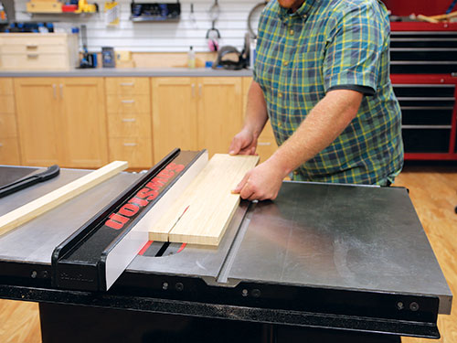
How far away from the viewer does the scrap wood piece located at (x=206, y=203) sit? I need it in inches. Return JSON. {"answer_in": 80.3}
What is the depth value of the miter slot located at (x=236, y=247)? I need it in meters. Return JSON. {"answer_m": 1.842}
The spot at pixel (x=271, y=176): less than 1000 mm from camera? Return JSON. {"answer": false}
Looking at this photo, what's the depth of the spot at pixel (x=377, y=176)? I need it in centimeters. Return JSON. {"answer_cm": 251.1}
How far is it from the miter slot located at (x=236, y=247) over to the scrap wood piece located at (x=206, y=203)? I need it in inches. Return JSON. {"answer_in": 9.2}
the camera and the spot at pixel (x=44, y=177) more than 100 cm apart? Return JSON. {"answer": true}
